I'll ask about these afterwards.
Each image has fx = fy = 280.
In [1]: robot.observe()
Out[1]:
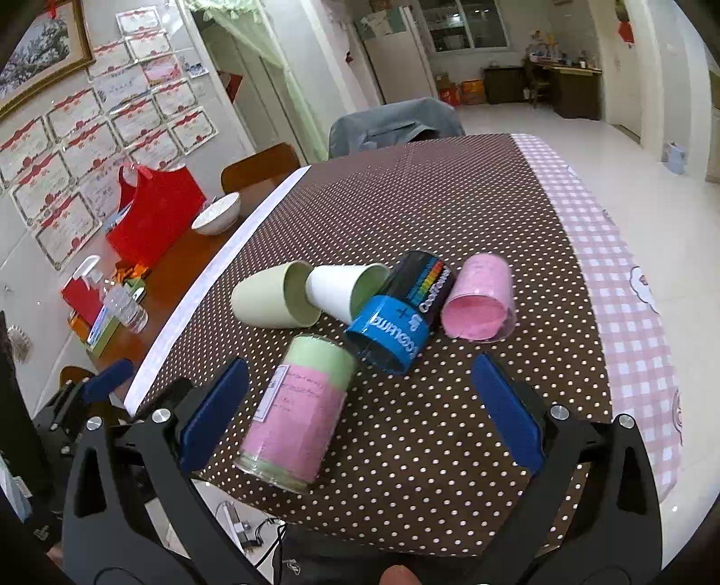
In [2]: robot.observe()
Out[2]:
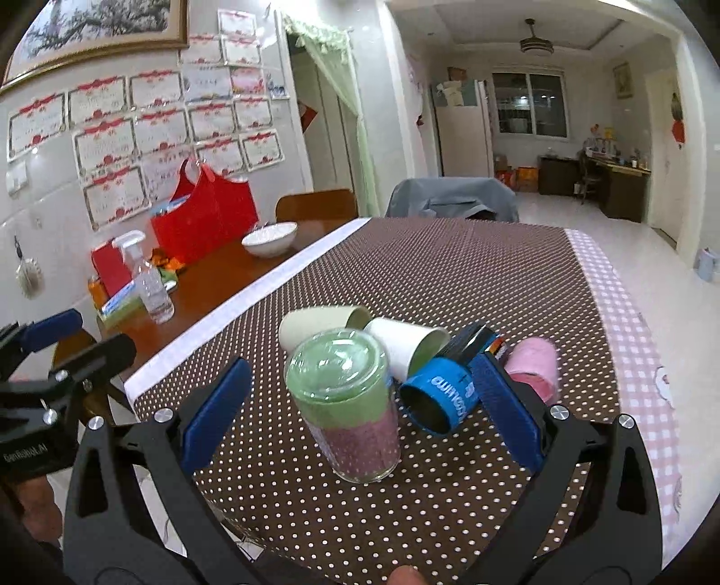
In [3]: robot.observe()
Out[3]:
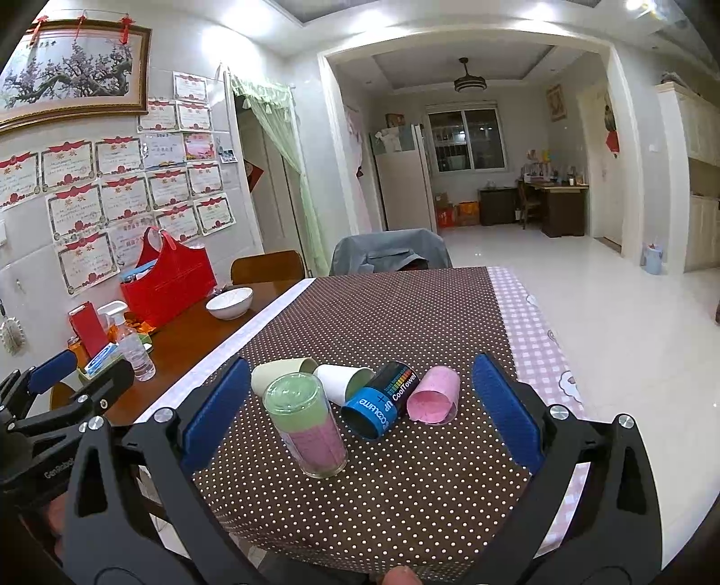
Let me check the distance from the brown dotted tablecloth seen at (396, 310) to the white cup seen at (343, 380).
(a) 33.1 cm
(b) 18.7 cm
a
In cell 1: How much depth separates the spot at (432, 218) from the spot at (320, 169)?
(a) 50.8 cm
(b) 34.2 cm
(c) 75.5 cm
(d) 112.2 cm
b
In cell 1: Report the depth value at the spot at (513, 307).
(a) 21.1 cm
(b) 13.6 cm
a
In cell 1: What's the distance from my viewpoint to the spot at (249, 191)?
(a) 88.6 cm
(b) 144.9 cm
a
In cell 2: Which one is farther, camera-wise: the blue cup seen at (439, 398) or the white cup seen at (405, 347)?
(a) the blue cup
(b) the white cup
b
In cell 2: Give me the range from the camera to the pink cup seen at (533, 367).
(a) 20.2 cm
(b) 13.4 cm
a
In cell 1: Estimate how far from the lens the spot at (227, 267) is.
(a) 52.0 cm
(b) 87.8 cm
a
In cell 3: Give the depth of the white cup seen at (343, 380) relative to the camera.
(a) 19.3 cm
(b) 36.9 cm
b
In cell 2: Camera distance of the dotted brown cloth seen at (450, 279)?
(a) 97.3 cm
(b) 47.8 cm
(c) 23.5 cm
b
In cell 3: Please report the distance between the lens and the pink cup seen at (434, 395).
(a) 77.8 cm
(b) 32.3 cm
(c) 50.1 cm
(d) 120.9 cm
b
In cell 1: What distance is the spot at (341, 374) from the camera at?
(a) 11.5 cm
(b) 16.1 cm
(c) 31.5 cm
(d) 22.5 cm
d
